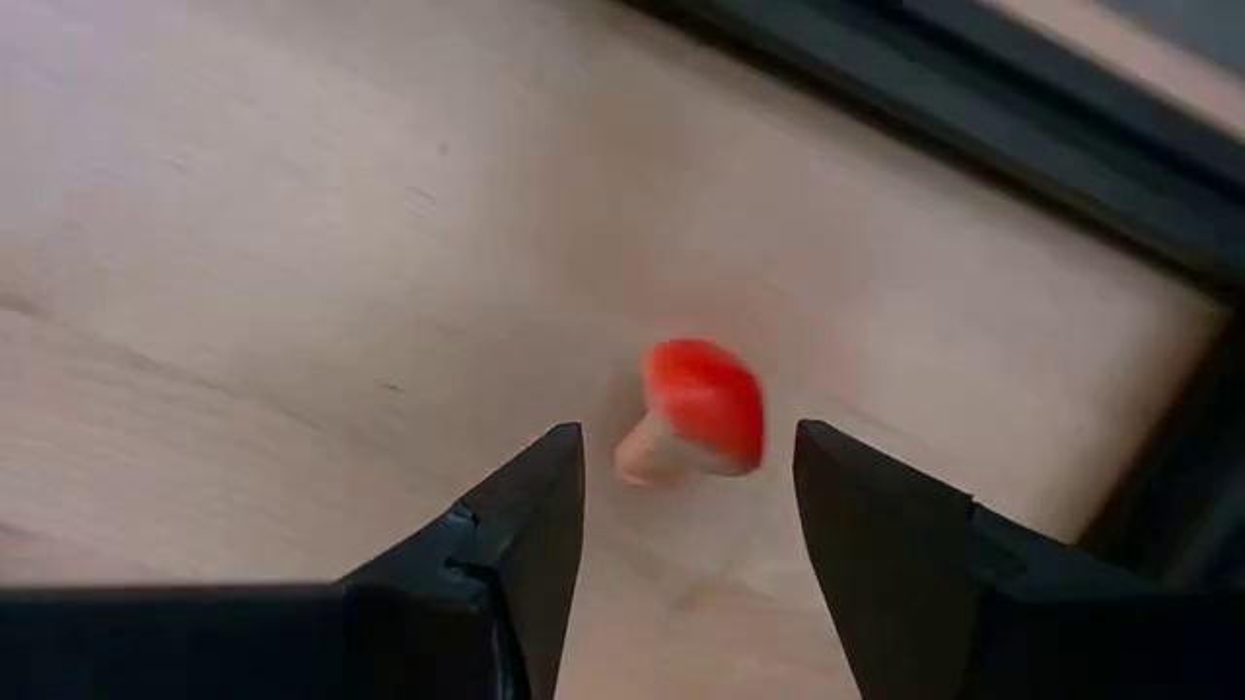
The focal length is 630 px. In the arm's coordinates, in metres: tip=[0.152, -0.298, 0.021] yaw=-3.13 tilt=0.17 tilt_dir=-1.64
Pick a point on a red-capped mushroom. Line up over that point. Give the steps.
Red-capped mushroom: pixel (703, 413)
Where the gripper would land: (674, 431)
Error right in the image ≈ 0.005 m
Error up in the image ≈ 0.004 m
Image right, in the arm's axes = (cos(yaw), sin(yaw)) = (cos(-3.13), sin(-3.13)) = (-1.000, -0.012)
Image up, in the arm's axes = (-sin(yaw), cos(yaw)) = (0.012, -1.000)
Move = error right × image right + error up × image up = 0.005 × (-1.000, -0.012) + 0.004 × (0.012, -1.000) = (-0.005, -0.004) m
Goal = tip + move = (0.152, -0.298) + (-0.005, -0.004) = (0.147, -0.302) m
Length of the move = √((-0.005)² + (-0.004)²) = 0.006 m
Already lined up (within 0.02 m)? 0.006 < 0.02, so yes
